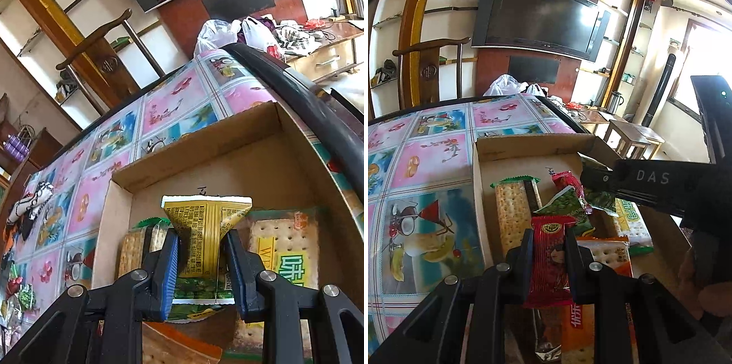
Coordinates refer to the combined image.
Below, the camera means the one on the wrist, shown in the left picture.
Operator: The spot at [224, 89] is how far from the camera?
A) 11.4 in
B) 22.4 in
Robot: A) 11.4 in
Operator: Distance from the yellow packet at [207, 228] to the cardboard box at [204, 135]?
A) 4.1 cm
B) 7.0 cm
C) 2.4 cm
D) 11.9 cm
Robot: D) 11.9 cm
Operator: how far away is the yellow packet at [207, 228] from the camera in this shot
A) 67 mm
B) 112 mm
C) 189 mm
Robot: B) 112 mm
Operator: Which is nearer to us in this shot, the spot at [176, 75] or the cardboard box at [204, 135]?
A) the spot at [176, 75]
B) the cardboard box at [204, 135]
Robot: B) the cardboard box at [204, 135]
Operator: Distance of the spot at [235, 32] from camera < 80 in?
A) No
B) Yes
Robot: B) Yes
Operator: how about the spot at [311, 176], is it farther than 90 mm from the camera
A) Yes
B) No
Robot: A) Yes
